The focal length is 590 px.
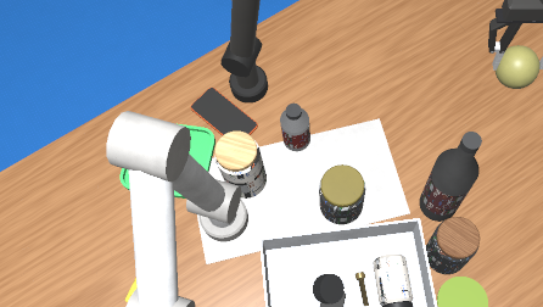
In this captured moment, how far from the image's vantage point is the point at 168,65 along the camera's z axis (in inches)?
85.17

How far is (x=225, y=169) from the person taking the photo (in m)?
1.080

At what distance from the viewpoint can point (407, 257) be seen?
44.03 inches

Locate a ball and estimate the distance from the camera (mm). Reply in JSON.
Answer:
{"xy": [518, 67], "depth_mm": 863}

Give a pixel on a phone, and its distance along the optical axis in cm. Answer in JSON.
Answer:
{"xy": [222, 113], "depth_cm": 127.5}

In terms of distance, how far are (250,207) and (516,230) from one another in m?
0.531

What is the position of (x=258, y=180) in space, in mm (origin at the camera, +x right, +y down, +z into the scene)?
(-24, 53, 1146)

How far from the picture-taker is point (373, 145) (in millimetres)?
1222

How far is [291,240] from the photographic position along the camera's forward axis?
43.58 inches

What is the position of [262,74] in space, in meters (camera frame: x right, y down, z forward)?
(-0.018, -0.167, 1.274)

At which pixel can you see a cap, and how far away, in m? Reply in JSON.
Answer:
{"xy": [328, 289], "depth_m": 1.028}

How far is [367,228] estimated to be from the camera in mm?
1084

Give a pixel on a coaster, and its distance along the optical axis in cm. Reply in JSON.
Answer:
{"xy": [463, 301], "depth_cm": 107.4}

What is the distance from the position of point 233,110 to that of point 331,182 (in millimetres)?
313

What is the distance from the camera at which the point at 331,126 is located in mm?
1250

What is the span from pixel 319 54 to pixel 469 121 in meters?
0.360

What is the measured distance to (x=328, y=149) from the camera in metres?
1.228
